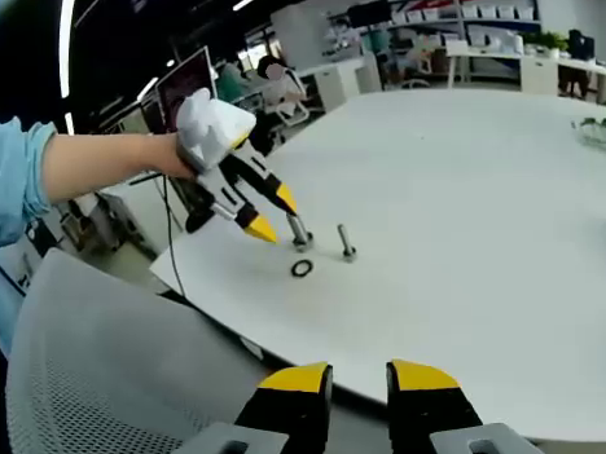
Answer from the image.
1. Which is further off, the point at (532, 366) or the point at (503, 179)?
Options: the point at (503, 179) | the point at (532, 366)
the point at (503, 179)
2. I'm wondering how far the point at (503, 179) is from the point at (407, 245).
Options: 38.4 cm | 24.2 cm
24.2 cm
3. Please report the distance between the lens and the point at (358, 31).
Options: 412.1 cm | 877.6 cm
412.1 cm
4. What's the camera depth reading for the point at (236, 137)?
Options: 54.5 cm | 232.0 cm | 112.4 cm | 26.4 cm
26.4 cm
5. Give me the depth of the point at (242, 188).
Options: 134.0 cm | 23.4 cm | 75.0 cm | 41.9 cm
75.0 cm
